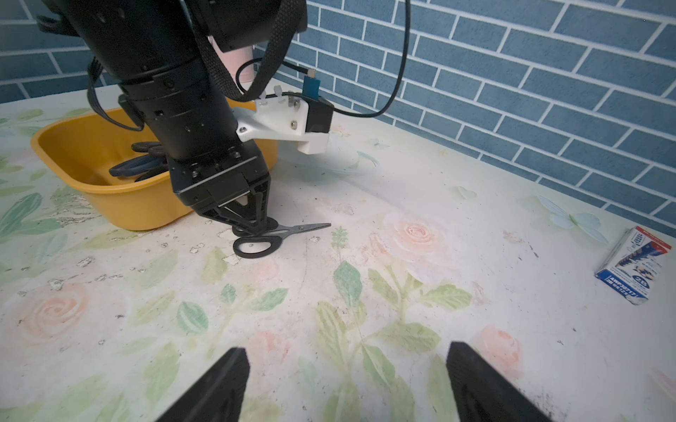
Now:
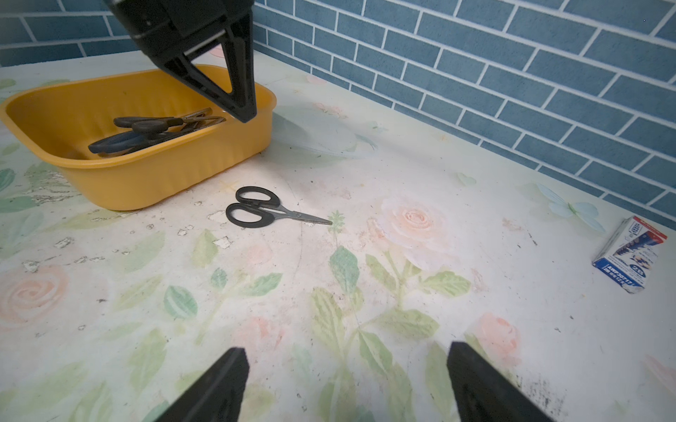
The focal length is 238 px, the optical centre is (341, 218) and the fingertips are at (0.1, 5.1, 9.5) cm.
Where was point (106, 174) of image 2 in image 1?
[124, 197]
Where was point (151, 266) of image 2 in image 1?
[165, 282]
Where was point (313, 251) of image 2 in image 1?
[317, 266]
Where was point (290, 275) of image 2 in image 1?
[296, 290]
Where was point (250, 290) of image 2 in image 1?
[258, 305]
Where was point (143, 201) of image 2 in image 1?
[158, 221]
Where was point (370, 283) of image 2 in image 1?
[373, 298]
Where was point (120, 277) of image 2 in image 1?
[136, 294]
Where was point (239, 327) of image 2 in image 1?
[247, 341]
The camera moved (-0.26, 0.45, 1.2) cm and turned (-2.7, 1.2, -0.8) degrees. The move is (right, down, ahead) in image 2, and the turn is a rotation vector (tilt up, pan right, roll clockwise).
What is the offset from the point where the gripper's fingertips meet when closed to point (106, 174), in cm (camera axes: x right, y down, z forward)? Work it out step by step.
In image 1: (124, 197)
Lens distortion: small
Corrected for the turn = (124, 197) rotated by (2.7, -1.2, 0.8) degrees = (114, 182)
Parallax in x = 114 - 106 = 8 px, too small to triangulate
Depth by eye ≈ 20.8 cm
Right of the camera ≈ -20.7 cm
Down from the camera ≈ -3.7 cm
Offset = (right, down, depth) - fingertips = (-20.7, -3.7, 20.8) - (0.1, 5.1, 9.5) = (-20.8, -8.8, 11.3) cm
Would closing now pinch that exact spot? no
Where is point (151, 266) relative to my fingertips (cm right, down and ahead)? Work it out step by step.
In image 1: (165, 282)
Lens distortion: small
Corrected for the turn = (165, 282) rotated by (2.7, -1.2, 0.8) degrees = (158, 269)
Parallax in x = 158 - 151 = 7 px, too small to triangulate
Depth by eye ≈ 21.5 cm
Right of the camera ≈ -17.2 cm
Down from the camera ≈ 4.0 cm
Offset = (right, down, depth) - fingertips = (-17.2, 4.0, 21.5) - (0.1, 5.1, 9.5) = (-17.3, -1.1, 12.0) cm
Would closing now pinch that exact spot? no
